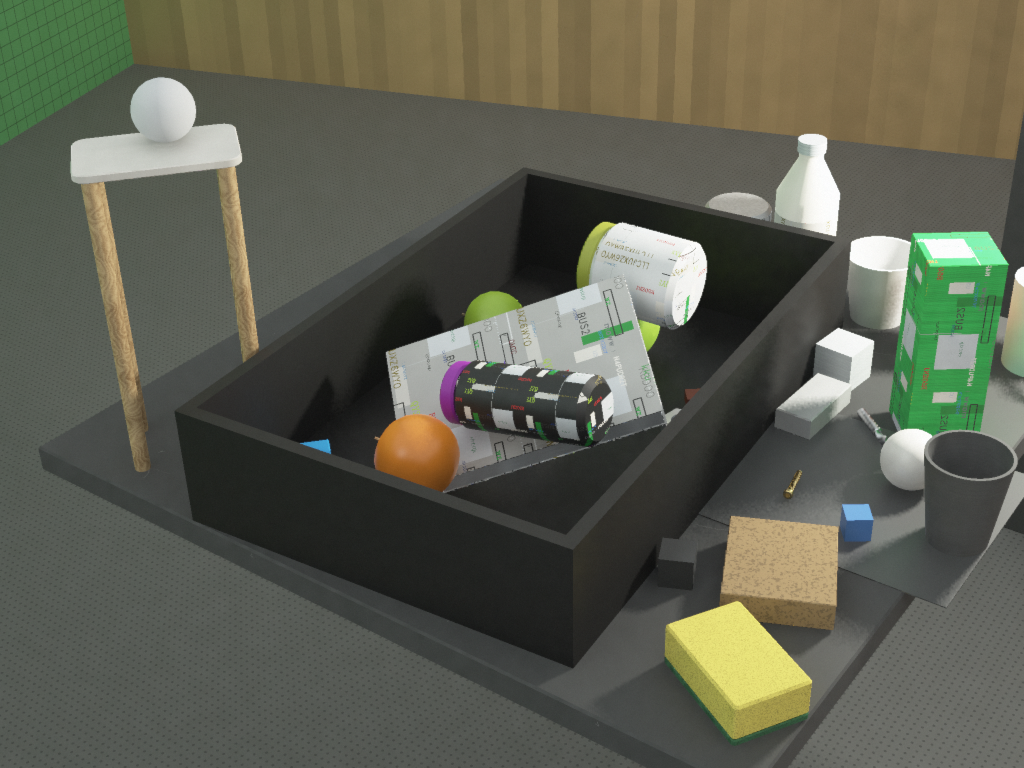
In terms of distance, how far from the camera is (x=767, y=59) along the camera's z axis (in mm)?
4241

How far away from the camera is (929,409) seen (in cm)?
141.8

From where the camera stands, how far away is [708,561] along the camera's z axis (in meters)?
1.303

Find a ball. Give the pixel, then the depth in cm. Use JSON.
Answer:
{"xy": [905, 459], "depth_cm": 135.0}

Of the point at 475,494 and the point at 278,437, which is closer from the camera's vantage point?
the point at 278,437

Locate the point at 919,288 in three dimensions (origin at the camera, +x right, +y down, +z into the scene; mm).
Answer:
(375, -88, 1373)

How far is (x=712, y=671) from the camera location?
1.128 meters

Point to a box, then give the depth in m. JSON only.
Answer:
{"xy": [947, 331], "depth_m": 1.373}

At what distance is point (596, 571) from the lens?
118.1 cm

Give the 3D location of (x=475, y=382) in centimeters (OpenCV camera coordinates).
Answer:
(-3.3, -0.1, 132.8)

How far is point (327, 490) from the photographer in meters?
1.249

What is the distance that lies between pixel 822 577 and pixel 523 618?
0.831 feet

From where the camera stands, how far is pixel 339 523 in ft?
4.137

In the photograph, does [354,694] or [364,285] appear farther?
[354,694]

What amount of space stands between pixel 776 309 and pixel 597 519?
1.245 feet

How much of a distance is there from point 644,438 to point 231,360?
1.531ft

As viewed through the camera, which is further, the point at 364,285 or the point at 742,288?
the point at 742,288

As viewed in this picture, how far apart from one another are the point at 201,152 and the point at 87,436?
349mm

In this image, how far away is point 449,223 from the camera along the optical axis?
63.67 inches
